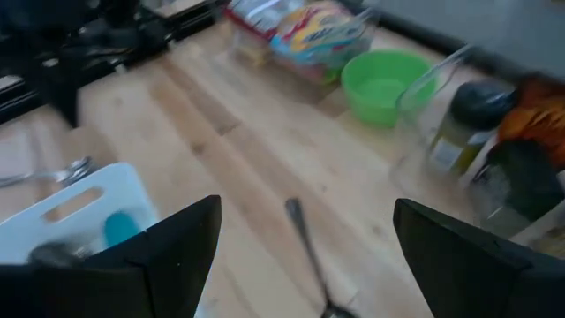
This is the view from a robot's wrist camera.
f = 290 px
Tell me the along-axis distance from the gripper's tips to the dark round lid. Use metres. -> 0.153
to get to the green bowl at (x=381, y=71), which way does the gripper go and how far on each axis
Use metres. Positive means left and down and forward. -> -0.136, -0.028, 0.349
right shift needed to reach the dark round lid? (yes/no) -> Yes
